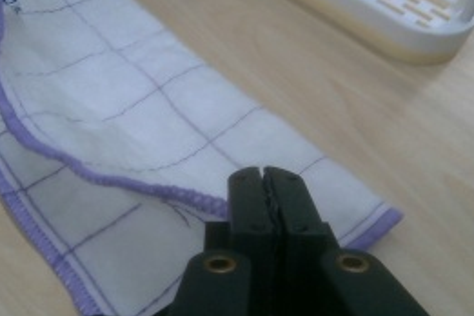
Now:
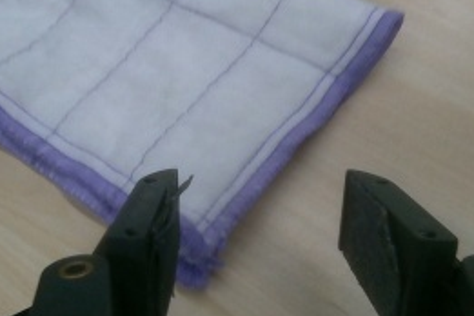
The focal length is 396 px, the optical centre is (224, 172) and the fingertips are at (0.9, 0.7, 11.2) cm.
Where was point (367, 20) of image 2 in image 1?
[372, 213]
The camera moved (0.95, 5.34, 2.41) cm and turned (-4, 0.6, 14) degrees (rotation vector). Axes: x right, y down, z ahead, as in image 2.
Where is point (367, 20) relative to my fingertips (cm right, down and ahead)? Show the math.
Match in image 1: (372, 213)
Lens distortion: small
Without the rotation = (372, 213) rotated by (4, -0.6, -14) degrees = (369, 149)
Parallax in y = 149 − 20 = 129 px
Pixels from centre = 149 − 172 = -23 px
Depth = (focal length × move down − pixels from centre × move ahead) / parallax = (396 × 5.34 − (-23) × 2.41) / 129 = (2114.64 − (-55.43)) / 129 = 2170.07 / 129 = 16.8 cm
Right of the camera = (x − centre x) × depth / focal length = (367 − 224) × 16.8 / 396 = 6.1 cm
Down from the camera = (y − centre y) × depth / focal length = (20 − 172) × 16.8 / 396 = -6.4 cm
Offset = (right, down, depth) − fingertips = (6.1, -6.4, 16.8) − (0.9, 0.7, 11.2) = (5.2, -7.1, 5.6) cm
Would closing now pinch that exact spot? no
